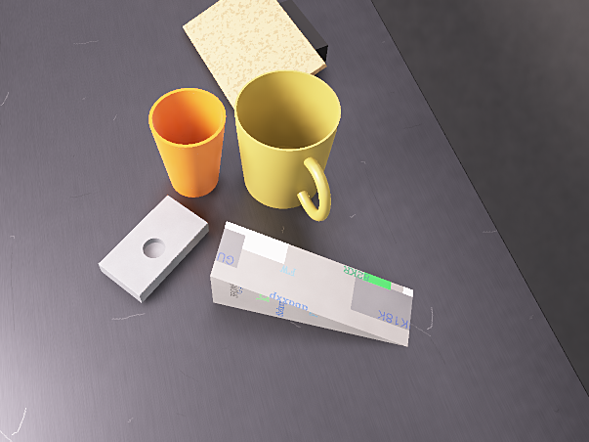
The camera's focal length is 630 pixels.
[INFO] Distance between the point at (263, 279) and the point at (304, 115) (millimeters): 174
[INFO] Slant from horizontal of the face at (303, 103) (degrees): 86
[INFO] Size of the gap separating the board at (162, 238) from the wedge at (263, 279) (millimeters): 28
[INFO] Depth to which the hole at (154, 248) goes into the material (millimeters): 8
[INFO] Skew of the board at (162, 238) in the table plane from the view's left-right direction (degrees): 54
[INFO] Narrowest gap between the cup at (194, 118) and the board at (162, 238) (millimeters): 13
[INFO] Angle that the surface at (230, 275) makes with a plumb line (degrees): 73
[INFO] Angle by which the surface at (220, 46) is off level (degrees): 22
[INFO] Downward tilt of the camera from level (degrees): 59
